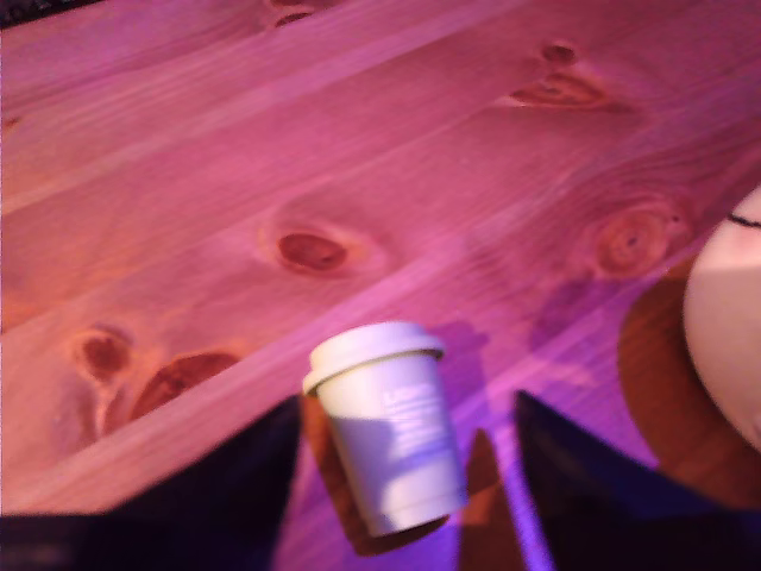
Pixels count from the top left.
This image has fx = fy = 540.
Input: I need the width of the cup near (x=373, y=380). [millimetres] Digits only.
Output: 26
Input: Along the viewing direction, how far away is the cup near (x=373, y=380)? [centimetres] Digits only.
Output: 11.7
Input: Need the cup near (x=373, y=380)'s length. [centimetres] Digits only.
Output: 4.2
